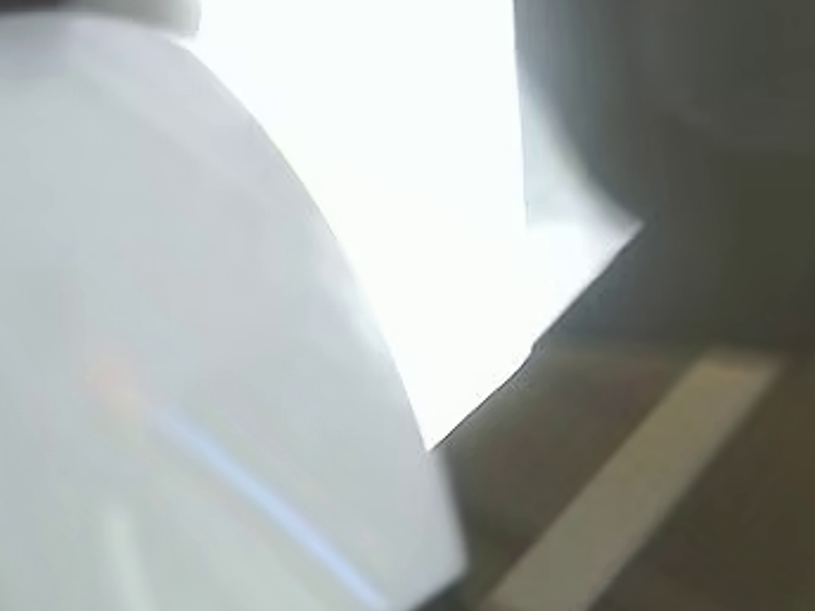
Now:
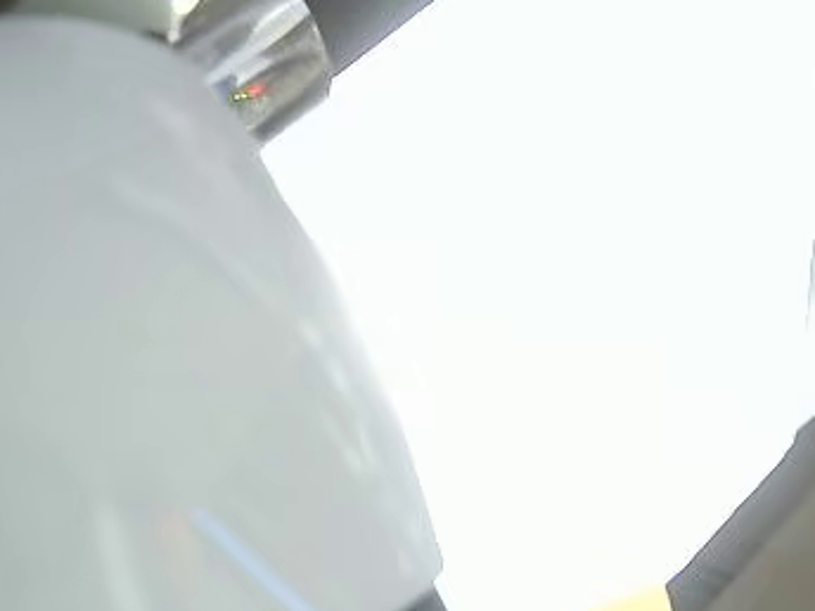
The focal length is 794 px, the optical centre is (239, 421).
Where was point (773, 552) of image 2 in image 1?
[568, 521]
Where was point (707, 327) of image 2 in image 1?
[422, 219]
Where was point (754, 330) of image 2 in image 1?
[472, 231]
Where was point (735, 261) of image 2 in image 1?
[445, 156]
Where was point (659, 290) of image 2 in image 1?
[367, 168]
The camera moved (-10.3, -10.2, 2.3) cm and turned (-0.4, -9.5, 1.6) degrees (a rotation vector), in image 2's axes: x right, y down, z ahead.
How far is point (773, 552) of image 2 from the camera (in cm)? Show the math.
In image 1: (568, 521)
Lens distortion: too large to triangulate
Depth by eye ≈ 189.8 cm
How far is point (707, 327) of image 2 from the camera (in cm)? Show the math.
In image 1: (422, 219)
Lens distortion: too large to triangulate
Depth by eye ≈ 56.7 cm
